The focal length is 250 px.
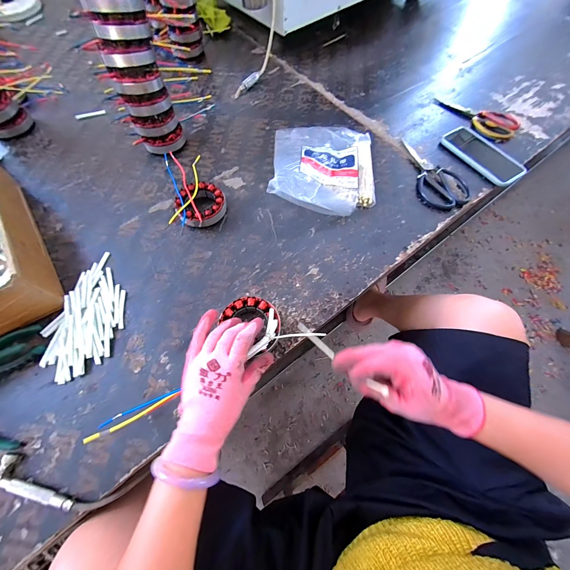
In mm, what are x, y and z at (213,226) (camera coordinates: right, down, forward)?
(-131, -107, 465)

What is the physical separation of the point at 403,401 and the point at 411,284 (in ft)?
2.85

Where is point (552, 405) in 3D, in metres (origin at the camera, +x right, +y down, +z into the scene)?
(0.882, 0.397, 0.840)

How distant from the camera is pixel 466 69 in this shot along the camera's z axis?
70.6 cm

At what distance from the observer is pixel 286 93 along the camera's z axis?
0.63 m

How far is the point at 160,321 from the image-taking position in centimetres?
38.7

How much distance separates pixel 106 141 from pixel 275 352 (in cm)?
58.7

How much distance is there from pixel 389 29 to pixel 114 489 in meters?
1.27

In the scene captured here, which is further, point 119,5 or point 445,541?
point 119,5

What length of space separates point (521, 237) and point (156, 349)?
56.55 inches

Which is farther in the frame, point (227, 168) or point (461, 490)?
point (227, 168)

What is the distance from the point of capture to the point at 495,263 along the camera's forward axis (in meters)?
1.04

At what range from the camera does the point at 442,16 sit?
843mm

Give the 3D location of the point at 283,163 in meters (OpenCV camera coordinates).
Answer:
(-0.003, -0.232, 0.484)

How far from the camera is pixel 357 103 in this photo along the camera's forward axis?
623 millimetres

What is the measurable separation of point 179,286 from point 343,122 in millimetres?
516

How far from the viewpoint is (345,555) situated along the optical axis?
320mm

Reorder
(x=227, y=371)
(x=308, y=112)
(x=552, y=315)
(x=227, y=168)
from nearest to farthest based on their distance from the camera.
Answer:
1. (x=227, y=371)
2. (x=227, y=168)
3. (x=308, y=112)
4. (x=552, y=315)

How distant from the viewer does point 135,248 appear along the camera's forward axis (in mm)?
437

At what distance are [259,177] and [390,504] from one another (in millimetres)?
577

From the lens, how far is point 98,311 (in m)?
0.38

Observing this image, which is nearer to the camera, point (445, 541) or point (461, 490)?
point (445, 541)

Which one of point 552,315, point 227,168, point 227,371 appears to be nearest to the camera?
point 227,371
